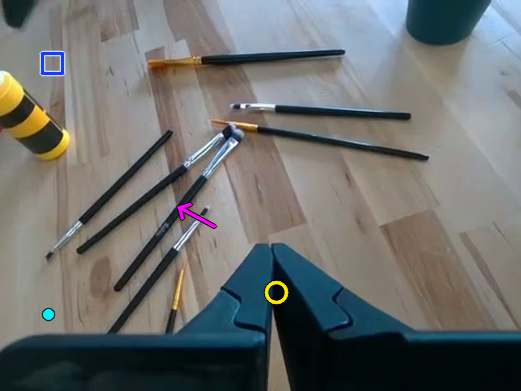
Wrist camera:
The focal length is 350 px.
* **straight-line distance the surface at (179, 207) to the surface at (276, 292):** 0.19 metres
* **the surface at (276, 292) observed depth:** 0.09 metres
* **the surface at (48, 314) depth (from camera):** 0.24 metres
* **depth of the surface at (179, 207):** 0.26 metres
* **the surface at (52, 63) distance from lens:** 0.36 metres
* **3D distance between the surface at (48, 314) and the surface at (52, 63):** 0.27 metres
